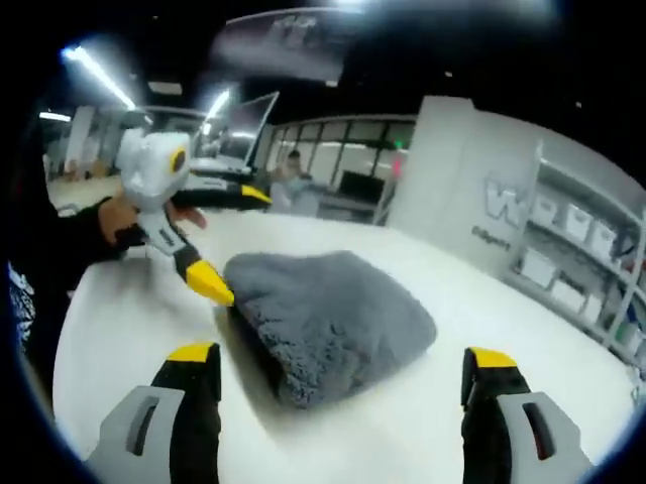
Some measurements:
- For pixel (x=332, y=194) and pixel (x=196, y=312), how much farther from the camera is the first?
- Just about 240.4 cm.
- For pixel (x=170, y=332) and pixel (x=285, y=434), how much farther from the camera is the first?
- Just about 4.0 cm.
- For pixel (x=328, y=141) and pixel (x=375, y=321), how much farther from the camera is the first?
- Just about 463.8 cm.
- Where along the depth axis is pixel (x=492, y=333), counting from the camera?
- I'd say 30.8 cm.
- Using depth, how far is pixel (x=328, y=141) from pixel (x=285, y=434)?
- Straight line: 551.9 cm.
